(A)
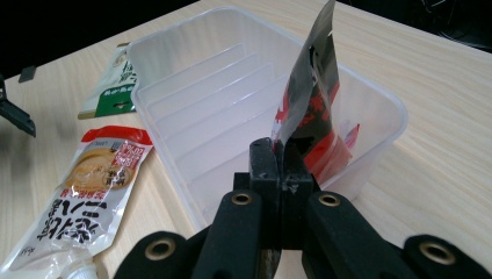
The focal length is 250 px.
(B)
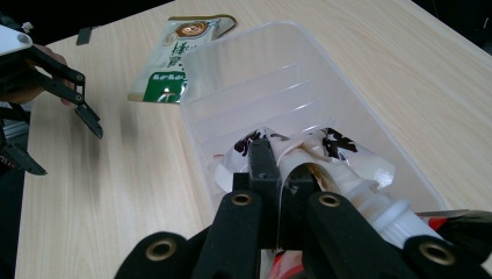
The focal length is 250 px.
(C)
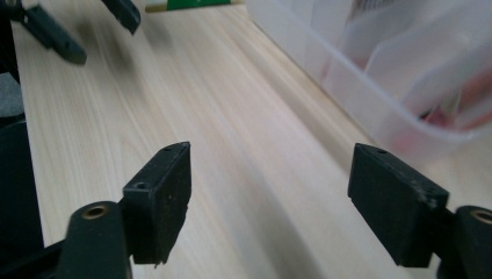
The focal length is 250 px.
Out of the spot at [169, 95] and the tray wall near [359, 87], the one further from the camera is the spot at [169, 95].
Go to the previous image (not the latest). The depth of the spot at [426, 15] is 0.377 meters.
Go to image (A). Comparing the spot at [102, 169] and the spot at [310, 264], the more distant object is the spot at [102, 169].
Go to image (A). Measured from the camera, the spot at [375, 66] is 0.322 meters away.
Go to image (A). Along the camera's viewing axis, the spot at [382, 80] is 0.304 meters out.
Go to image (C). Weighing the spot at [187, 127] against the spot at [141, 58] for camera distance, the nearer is the spot at [187, 127].
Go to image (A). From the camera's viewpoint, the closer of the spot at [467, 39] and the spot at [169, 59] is the spot at [169, 59].
